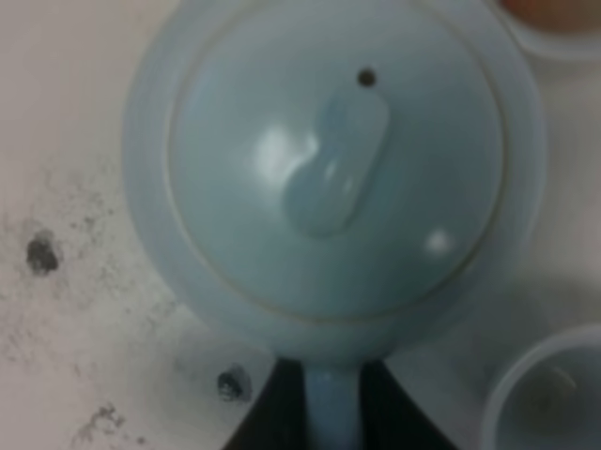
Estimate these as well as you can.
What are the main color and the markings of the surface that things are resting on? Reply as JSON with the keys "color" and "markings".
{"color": "off-white", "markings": "dark spots and speckles"}

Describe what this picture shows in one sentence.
A close view from above shows a pale blue, round, lidded vessel like a teapot, with dark gripper fingers at the bottom edge and parts of two cup-like containers on the right.

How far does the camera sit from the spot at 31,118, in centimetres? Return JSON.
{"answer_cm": 17.5}

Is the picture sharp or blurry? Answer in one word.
Blurry

